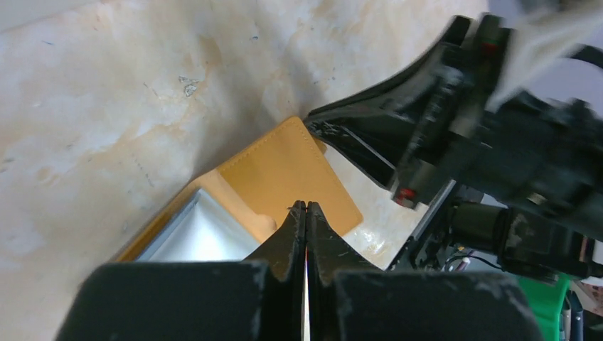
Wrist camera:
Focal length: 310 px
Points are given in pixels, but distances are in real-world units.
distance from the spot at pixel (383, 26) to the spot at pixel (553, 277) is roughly 30.7 cm
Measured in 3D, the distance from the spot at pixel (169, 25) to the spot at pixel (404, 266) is 33.7 cm.
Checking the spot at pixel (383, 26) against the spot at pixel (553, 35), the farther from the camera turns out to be the spot at pixel (383, 26).
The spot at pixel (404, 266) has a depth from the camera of 36.5 cm.
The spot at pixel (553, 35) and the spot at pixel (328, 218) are 15.6 cm apart.
